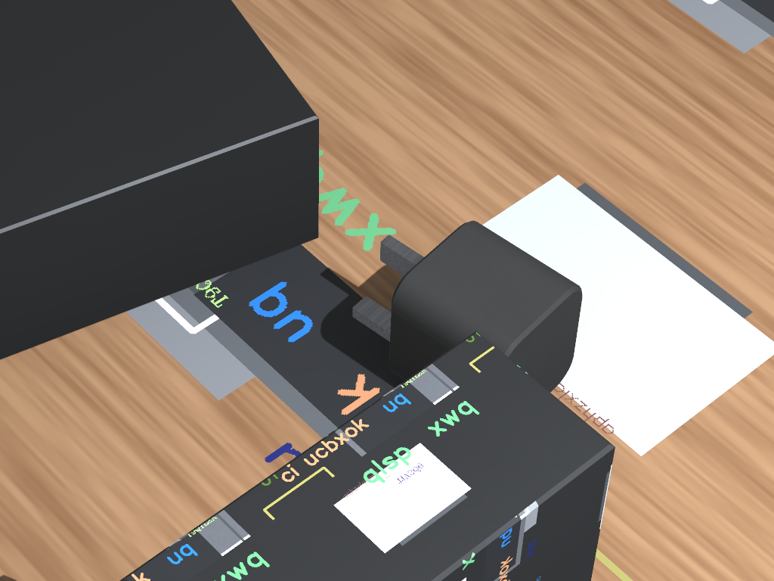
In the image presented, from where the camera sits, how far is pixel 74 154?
23.53 inches

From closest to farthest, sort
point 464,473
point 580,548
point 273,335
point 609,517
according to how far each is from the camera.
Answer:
1. point 464,473
2. point 580,548
3. point 609,517
4. point 273,335

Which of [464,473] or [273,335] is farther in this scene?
[273,335]

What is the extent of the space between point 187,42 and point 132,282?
0.247 feet

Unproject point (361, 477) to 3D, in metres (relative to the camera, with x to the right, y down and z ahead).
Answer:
(-0.005, 0.034, 0.376)

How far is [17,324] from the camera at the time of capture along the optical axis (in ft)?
1.996

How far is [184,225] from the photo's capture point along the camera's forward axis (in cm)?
61.5

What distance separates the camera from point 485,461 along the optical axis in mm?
379

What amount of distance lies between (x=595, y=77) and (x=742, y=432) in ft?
0.504

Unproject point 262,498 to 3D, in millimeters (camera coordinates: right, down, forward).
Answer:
(-22, 37, 372)

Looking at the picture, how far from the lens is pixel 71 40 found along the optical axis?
24.78 inches

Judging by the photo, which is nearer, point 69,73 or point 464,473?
point 464,473

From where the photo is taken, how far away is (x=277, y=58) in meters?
0.705

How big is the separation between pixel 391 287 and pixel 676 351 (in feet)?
0.292

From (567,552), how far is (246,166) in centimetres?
24.2

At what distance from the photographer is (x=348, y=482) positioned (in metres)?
0.375

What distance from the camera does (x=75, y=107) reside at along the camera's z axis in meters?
0.610

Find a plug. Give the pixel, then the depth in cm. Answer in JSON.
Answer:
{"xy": [473, 300], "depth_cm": 57.9}
